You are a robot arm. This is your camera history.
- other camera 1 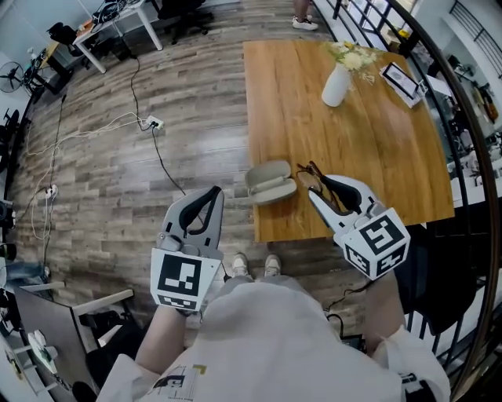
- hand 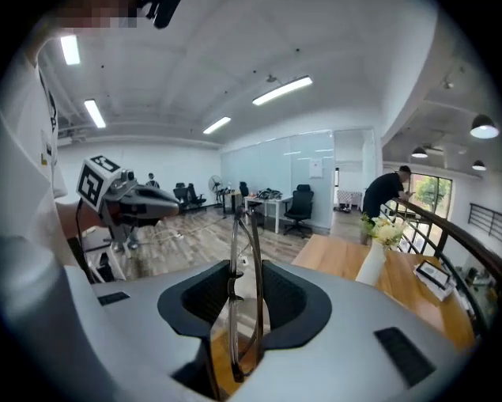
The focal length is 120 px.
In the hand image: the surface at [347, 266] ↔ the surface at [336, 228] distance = 2.83 meters
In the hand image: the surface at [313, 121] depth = 2.54 meters
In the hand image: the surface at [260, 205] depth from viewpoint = 4.02 meters
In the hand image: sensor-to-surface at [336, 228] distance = 2.74 meters
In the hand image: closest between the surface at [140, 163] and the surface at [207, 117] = the surface at [140, 163]
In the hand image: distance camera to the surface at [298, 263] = 0.61 meters
